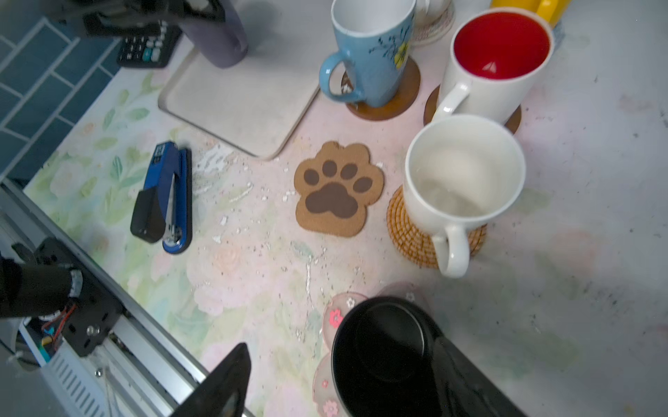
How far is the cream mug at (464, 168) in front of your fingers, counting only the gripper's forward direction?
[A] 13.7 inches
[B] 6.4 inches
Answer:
B
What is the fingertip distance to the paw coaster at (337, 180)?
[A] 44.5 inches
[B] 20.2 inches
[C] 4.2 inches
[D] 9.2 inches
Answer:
D
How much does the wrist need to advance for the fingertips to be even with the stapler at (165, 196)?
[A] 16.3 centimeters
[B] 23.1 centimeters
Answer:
B
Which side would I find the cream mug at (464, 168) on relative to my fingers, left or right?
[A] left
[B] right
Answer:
B
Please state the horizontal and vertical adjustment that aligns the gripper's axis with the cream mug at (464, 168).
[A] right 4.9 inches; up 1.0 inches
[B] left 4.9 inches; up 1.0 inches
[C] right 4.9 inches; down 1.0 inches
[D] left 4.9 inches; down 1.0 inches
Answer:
A
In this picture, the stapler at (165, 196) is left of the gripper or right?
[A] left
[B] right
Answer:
A
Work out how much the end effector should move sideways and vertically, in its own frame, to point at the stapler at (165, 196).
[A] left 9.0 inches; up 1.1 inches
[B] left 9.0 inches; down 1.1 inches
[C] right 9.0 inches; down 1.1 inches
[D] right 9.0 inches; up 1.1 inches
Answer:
B
